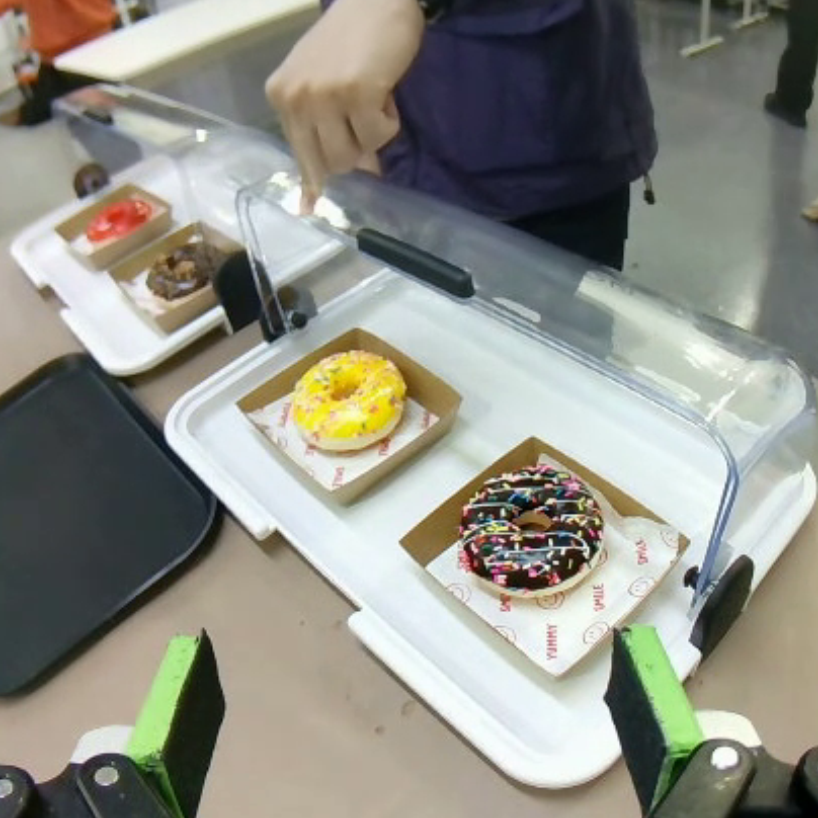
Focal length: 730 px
- Claim one: the white paper liner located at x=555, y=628 sits left of the yellow donut located at x=349, y=401. Claim two: the white paper liner sits right of the yellow donut located at x=349, y=401. Which claim is false, the second claim or the first claim?
(A) the first claim (B) the second claim
- A
- Which way should the sprinkled chocolate donut located at x=533, y=523 slide to get closer to the centre of the photo, right or left?
(A) left (B) right
- A
- To wedge a folded napkin into the gap between the yellow donut located at x=349, y=401 and the white paper liner, which side of the white paper liner should it go against, from the camera's view: left or right?
(A) left (B) right
- A
- After a horizontal flip of this frame, like a selfie preview, where would the sprinkled chocolate donut located at x=533, y=523 appear: right or left?
(A) right (B) left
- B
